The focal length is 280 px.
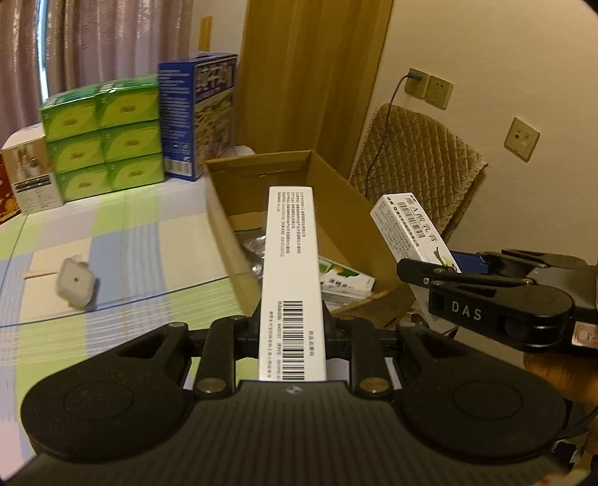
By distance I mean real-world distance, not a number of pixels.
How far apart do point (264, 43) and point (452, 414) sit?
80.0 cm

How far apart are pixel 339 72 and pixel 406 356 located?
2.980 ft

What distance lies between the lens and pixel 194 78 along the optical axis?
0.46 meters

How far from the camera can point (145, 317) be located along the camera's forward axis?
1.161 feet

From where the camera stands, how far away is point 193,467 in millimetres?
35

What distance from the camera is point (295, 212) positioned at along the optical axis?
0.14 meters

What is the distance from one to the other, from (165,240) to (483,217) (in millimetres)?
803

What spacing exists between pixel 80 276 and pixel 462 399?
468 millimetres

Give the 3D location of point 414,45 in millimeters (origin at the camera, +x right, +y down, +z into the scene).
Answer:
(384, -613, 674)

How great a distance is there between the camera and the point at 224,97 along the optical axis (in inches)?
24.76

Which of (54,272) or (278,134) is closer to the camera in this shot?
(54,272)

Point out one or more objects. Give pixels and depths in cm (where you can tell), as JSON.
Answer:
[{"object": "open cardboard box", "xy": [336, 209], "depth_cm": 49.4}, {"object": "green-white box", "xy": [344, 279], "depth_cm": 42.3}, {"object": "blue milk carton", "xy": [198, 116], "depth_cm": 53.7}, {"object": "white box", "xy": [30, 172]}, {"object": "small grey-white case", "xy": [77, 282], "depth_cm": 32.4}, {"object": "barcode", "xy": [293, 340], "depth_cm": 9.7}]

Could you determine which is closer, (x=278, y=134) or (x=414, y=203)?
(x=414, y=203)

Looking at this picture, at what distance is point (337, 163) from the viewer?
1.05 metres

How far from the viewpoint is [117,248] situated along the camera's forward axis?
1.429 feet

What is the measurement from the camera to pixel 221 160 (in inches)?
17.85

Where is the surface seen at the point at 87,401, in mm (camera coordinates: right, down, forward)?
(-48, 38, 43)

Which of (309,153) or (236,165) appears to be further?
(309,153)
